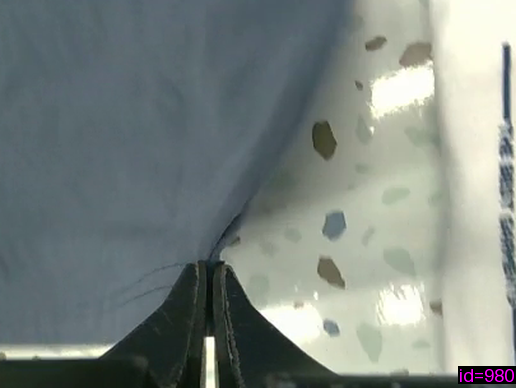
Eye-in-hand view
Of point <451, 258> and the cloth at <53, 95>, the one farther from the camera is the cloth at <53, 95>.
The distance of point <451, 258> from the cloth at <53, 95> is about 251 mm.
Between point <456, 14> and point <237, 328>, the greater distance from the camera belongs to point <456, 14>.
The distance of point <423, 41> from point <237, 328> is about 202 mm.
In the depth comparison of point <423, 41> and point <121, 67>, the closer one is point <423, 41>.
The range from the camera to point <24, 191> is 332 mm.
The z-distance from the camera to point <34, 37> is 314 mm.
